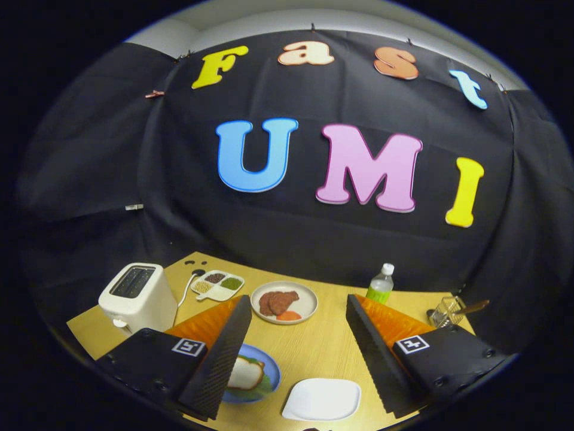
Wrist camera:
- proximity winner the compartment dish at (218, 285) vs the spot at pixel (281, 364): the spot at pixel (281, 364)
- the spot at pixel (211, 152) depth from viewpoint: 28.4 in
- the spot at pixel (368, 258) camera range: 25.0 in
